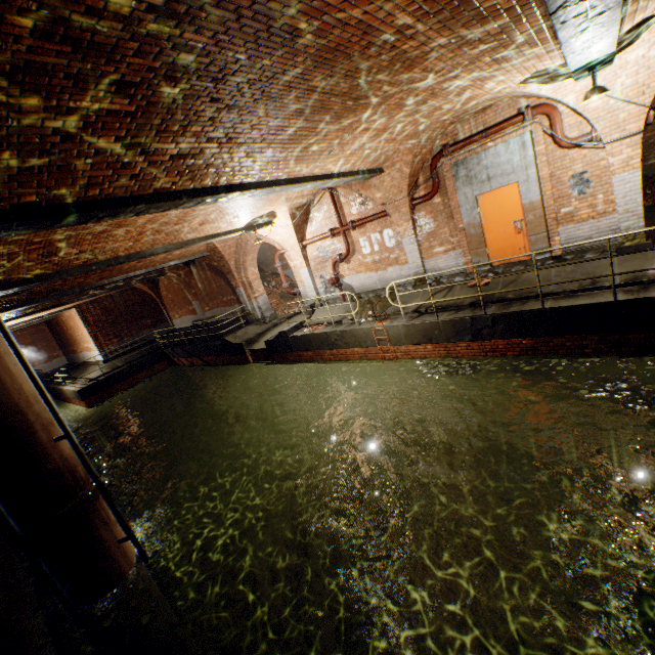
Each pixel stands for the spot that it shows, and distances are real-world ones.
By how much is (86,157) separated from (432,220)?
364 inches

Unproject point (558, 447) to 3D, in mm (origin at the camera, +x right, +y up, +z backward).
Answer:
(6056, -3156, -8594)

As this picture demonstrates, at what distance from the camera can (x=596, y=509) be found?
25.2 feet

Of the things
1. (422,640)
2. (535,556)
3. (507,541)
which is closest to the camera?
(422,640)

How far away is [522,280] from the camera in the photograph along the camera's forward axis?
9.03 m

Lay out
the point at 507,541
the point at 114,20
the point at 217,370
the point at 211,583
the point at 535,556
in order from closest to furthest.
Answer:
the point at 114,20 → the point at 535,556 → the point at 507,541 → the point at 211,583 → the point at 217,370

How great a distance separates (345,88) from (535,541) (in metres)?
10.0

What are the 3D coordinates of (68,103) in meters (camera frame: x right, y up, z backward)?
(-2.11, 1.82, -2.67)

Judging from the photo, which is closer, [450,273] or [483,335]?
[483,335]

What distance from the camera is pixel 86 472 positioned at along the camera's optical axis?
18.8ft

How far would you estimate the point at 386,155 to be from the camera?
8.52 meters

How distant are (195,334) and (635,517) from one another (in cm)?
2127

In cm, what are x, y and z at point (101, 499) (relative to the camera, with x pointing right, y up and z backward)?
(-403, -308, -585)

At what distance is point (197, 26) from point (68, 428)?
571 centimetres

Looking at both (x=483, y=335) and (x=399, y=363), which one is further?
(x=399, y=363)

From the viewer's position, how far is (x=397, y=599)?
7.71 meters

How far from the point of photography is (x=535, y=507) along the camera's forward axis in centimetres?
831

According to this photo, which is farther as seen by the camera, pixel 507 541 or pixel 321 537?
pixel 321 537

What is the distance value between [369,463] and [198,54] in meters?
11.9

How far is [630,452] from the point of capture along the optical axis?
763cm

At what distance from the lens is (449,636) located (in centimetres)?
686

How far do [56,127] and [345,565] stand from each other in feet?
35.4

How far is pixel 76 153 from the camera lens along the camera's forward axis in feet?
10.6
